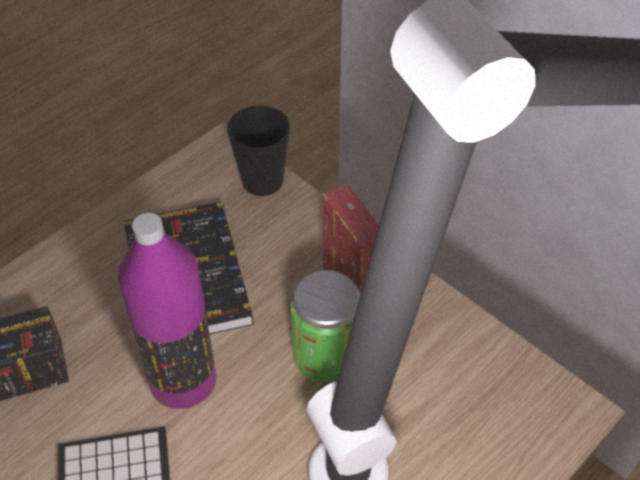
Looking at this photo, is the cup at (263, 161) or the bottle at (167, 315) farther from where the picture was taken? the cup
Looking at this photo, is the jar at (322, 323) or the spot at pixel (225, 285) farther from where the picture was taken? the spot at pixel (225, 285)
Looking at this photo, is the spot at pixel (304, 350) or the spot at pixel (185, 158) farther from where the picture was taken? the spot at pixel (185, 158)
Looking at this photo, is the spot at pixel (324, 305) or the spot at pixel (437, 204) farther from where the picture was taken? the spot at pixel (324, 305)
Looking at this photo, is the spot at pixel (312, 415) or the spot at pixel (257, 360) farther from where the picture was taken? the spot at pixel (257, 360)
Now find how far the bottle at (167, 315) is from the spot at pixel (324, 305). 196mm
Distance of the jar at (322, 323) relative to the cup at (263, 161)? 330mm
